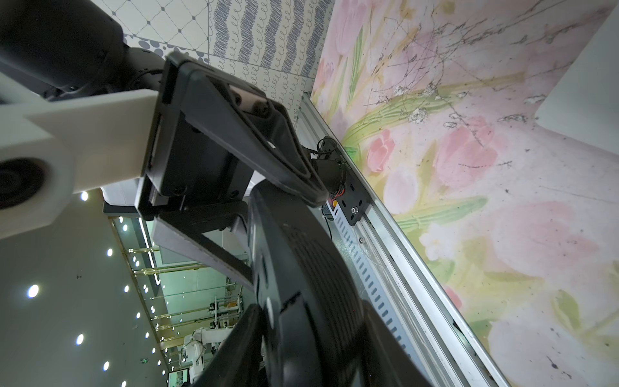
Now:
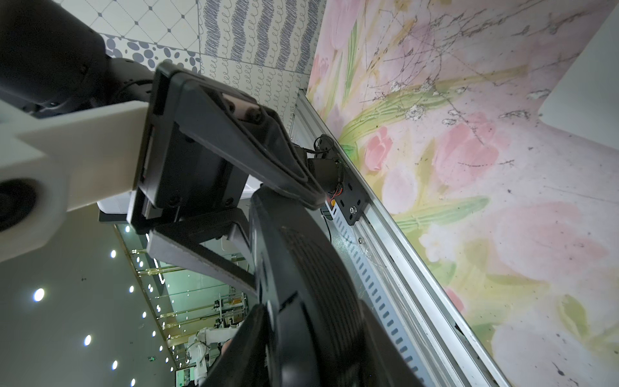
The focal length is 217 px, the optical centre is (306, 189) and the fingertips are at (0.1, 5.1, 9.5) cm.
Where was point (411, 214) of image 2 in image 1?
[411, 214]
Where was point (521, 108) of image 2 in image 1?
[518, 112]
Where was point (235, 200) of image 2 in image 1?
[240, 193]
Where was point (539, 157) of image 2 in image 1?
[535, 158]
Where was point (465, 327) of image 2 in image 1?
[463, 324]
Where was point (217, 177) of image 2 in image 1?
[222, 169]
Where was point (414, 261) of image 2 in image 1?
[413, 260]
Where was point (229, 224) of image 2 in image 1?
[233, 216]
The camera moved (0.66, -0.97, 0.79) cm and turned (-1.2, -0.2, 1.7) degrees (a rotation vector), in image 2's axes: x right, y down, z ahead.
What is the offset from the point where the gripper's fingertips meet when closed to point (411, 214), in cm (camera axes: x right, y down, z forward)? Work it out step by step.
Same point in image 1: (411, 214)
Lens distortion: small
Corrected for the turn = (411, 214) rotated by (1.2, 0.2, -1.7) degrees = (412, 206)
Parallax in y = 206 - 214 = -8 px, too small to triangulate
Estimated depth ≈ 28.8 cm
Right of the camera = (x - centre x) · depth / focal length = (411 - 306) · 28.8 / 217 = 13.9 cm
Down from the camera = (y - centre y) · depth / focal length = (214 - 189) · 28.8 / 217 = 3.3 cm
Offset = (right, down, depth) - fingertips = (13.9, 3.3, 28.8) - (0.1, 5.1, 9.5) = (13.8, -1.8, 19.3) cm
Between the fingers? no
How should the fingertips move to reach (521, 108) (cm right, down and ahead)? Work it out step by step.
Same point in image 1: (518, 112)
Lens distortion: small
Corrected for the turn = (518, 112) rotated by (1.2, 0.2, -1.7) degrees = (519, 100)
Parallax in y = 100 - 108 = -8 px, too small to triangulate
Estimated depth ≈ 18.2 cm
Right of the camera ≈ 18.1 cm
Down from the camera ≈ -6.3 cm
Offset = (right, down, depth) - fingertips = (18.1, -6.3, 18.2) - (0.1, 5.1, 9.5) = (18.0, -11.4, 8.7) cm
Between the fingers? no
